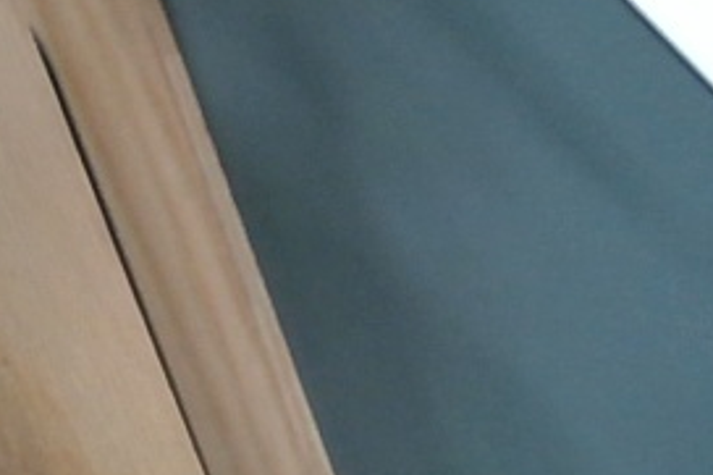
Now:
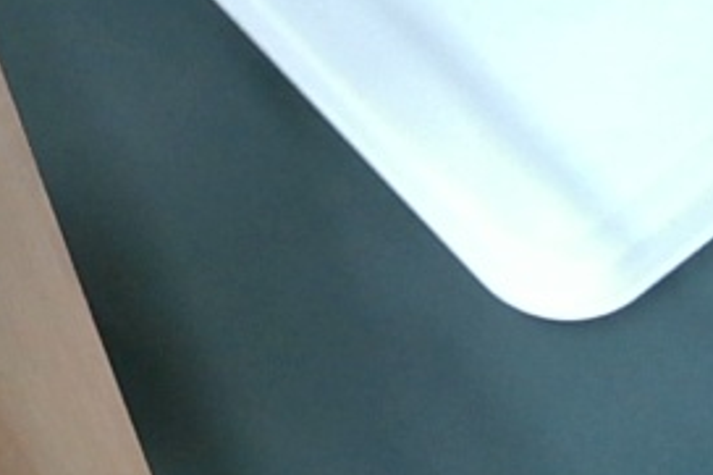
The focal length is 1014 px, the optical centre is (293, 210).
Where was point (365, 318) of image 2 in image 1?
[650, 226]
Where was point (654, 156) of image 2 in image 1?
out of view
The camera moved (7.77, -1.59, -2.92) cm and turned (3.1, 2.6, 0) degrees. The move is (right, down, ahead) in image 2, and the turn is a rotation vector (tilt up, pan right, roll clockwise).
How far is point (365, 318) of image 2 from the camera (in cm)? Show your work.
Match in image 1: (650, 226)
Lens distortion: small
Corrected for the turn = (650, 226) rotated by (-3.1, -2.6, 0) degrees = (600, 280)
Disparity in x = 600 - 365 = 235 px
Pixels from centre = 600 - 293 = 307 px
Depth = (focal length * move right - pixels from centre * move ahead) / disparity = (1014 * 7.77 - 307 * (-2.92)) / 235 = (7878.78 - (-896.44)) / 235 = 8775.22 / 235 = 37.3 cm
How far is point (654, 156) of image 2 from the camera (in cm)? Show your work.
Match in image 1: out of view, so can't triangulate
Depth by eye ~ 31.9 cm
